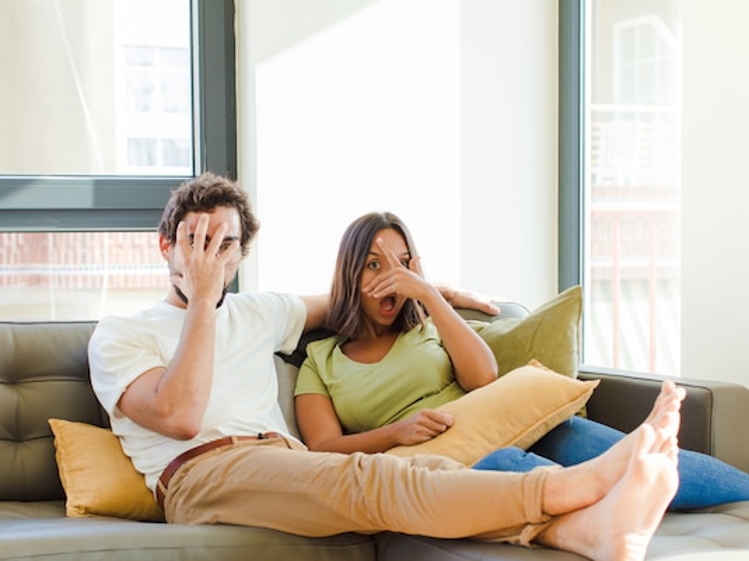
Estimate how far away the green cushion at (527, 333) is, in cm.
282.8
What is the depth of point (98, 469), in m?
2.457
